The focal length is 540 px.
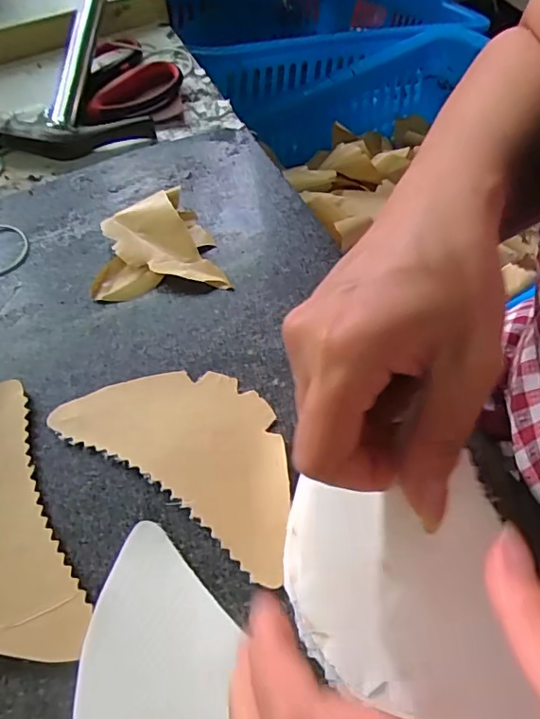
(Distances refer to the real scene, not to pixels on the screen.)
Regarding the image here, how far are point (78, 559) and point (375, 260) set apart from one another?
0.647 feet

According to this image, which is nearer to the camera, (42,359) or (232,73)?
(42,359)

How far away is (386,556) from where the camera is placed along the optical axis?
189 millimetres

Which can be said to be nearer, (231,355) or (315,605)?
(315,605)

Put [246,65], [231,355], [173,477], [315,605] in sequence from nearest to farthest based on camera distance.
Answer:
[315,605] < [173,477] < [231,355] < [246,65]

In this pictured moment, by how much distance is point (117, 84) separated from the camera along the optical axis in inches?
19.15

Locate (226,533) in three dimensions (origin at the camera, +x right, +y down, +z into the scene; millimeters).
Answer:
(-21, 84, 261)

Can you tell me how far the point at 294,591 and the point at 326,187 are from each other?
485 millimetres

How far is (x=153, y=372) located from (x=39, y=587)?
0.412 ft

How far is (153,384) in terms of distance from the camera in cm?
30.9

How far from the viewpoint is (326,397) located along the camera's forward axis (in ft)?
0.597

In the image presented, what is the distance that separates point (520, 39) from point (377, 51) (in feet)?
1.455

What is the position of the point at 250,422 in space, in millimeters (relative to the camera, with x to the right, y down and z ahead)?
(-11, 35, 294)

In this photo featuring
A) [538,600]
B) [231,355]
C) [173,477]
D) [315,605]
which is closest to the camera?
[538,600]

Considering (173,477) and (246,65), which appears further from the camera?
(246,65)

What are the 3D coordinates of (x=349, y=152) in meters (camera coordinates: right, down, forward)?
(0.096, -0.251, 0.653)

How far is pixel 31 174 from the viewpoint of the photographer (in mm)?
445

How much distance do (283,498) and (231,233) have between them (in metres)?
0.193

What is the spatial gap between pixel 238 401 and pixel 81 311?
0.407 feet

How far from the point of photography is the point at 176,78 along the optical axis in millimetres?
497

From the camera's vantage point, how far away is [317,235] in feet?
1.219

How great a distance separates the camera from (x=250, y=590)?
250mm

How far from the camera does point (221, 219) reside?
0.383m
